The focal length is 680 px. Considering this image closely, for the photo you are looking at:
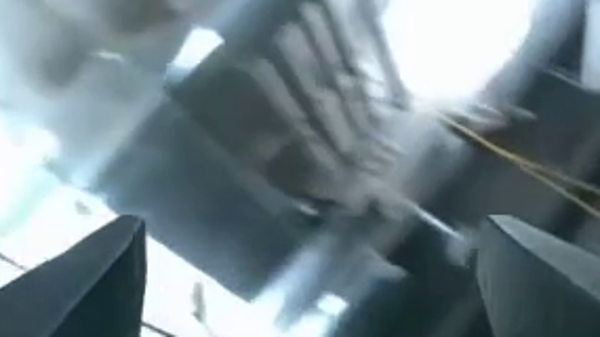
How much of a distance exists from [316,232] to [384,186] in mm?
610

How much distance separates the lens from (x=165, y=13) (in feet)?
8.26

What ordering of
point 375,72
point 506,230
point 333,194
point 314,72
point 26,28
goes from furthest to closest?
point 333,194 > point 375,72 > point 314,72 > point 26,28 > point 506,230

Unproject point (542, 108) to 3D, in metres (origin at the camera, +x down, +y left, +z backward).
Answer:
(-0.423, -1.676, -4.819)

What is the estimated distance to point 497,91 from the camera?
4.72 meters

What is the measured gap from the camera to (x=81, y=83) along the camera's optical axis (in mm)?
2434

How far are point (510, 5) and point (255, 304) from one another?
7.674ft

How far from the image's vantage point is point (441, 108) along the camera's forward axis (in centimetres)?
436.6

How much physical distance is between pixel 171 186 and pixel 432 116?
2224mm

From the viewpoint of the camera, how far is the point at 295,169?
3.58 meters

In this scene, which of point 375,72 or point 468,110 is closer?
point 375,72

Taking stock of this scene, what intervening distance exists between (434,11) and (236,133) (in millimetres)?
1382

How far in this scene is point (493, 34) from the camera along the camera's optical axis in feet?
13.99

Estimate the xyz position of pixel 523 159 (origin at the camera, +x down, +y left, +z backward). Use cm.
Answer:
(-7.1, -151.8, -475.0)

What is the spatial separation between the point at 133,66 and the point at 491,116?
3191 millimetres

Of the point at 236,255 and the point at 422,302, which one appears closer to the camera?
the point at 236,255

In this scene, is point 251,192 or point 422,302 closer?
point 251,192

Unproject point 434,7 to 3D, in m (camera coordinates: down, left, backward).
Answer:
(-0.870, -0.722, -3.684)

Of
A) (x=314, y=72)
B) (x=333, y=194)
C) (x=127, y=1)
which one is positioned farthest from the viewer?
(x=333, y=194)

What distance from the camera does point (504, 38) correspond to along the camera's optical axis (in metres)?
4.38

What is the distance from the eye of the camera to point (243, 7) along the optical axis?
2.38 metres

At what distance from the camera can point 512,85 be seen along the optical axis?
4.79m

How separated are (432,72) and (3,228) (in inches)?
103.28
